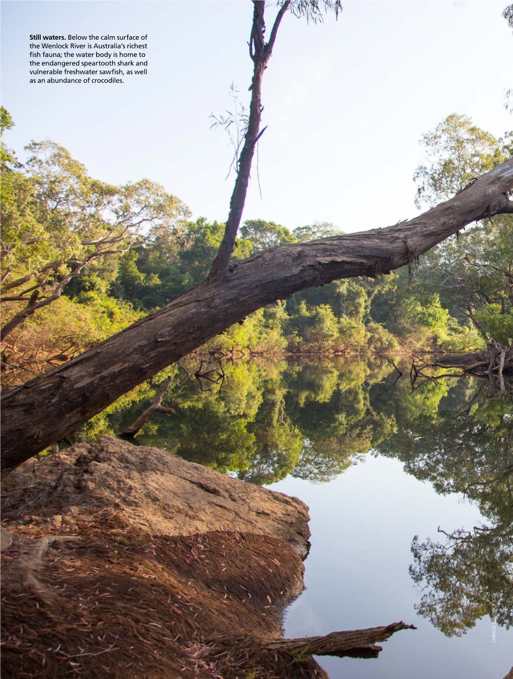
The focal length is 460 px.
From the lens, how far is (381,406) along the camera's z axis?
1309 cm

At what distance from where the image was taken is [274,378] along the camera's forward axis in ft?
66.5

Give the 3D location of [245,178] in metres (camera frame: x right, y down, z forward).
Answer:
(-0.08, -1.23, 3.49)

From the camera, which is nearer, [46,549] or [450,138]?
[46,549]

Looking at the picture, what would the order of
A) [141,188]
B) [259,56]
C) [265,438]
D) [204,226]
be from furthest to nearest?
[204,226] → [141,188] → [265,438] → [259,56]

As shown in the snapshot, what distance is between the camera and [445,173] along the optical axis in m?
21.6

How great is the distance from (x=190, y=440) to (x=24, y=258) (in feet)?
32.2

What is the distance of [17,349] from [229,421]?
7.96 meters

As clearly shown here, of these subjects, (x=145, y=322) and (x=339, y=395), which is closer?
(x=145, y=322)

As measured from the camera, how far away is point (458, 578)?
12.6ft

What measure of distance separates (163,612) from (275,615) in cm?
118

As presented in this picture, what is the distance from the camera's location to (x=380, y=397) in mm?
14680

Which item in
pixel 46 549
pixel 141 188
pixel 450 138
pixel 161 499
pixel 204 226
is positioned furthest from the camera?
pixel 204 226

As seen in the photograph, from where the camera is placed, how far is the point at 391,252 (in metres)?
3.45

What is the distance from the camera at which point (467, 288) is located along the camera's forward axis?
1853 centimetres

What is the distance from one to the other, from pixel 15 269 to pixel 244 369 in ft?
42.8

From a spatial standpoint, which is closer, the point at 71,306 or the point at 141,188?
the point at 71,306

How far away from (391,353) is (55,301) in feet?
103

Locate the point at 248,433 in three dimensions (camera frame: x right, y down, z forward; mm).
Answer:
(-156, 1882, 9211)

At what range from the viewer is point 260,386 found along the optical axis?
17281mm

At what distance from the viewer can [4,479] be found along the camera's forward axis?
4.35 m

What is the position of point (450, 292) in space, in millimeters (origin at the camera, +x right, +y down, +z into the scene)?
(8397, -2010, 19828)

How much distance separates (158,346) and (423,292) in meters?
20.0
